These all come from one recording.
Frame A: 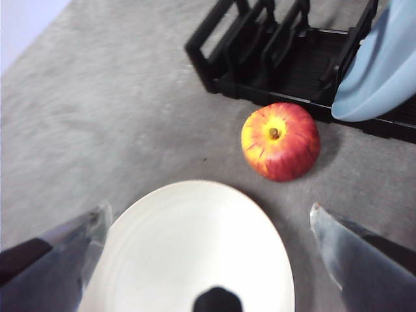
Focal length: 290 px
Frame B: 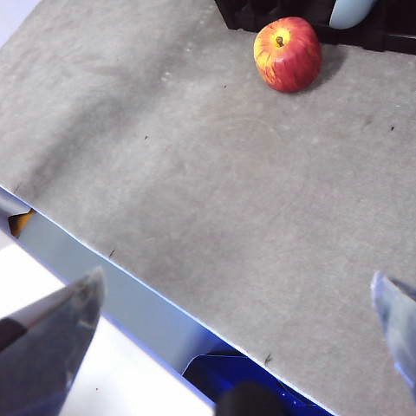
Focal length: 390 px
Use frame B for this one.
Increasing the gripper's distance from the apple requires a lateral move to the left.
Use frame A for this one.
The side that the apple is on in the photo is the right.
